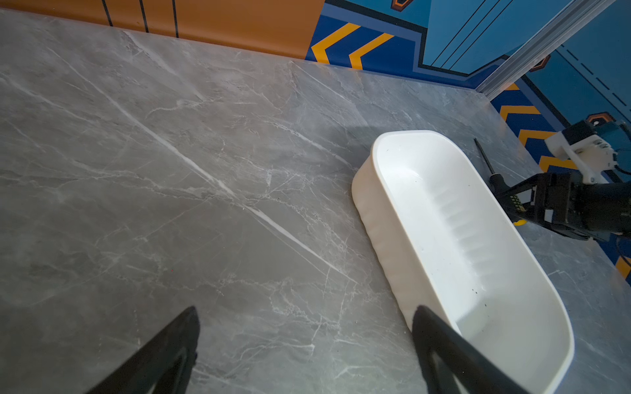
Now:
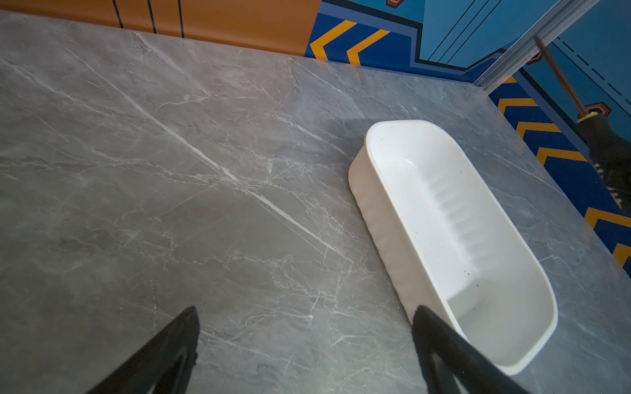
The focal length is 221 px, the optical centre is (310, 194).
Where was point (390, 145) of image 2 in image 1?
[396, 156]
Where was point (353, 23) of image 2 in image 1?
[356, 26]
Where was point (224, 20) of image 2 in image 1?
[221, 20]
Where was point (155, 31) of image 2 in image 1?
[147, 29]
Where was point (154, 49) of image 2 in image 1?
[145, 50]
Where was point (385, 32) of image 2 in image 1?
[389, 35]
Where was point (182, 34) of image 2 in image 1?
[177, 34]
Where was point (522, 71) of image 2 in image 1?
[524, 78]
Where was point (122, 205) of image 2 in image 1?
[104, 223]
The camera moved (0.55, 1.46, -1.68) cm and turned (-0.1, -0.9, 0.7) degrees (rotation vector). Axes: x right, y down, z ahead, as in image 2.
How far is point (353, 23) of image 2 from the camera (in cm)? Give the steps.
Same point in image 1: (356, 26)
Lens distortion: small, but non-square pixels can throw off triangulation
Estimated depth ≈ 41.3 cm
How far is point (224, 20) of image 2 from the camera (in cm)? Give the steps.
Same point in image 1: (221, 20)
Lens distortion: small, but non-square pixels can throw off triangulation
Estimated depth ≈ 34.3 cm
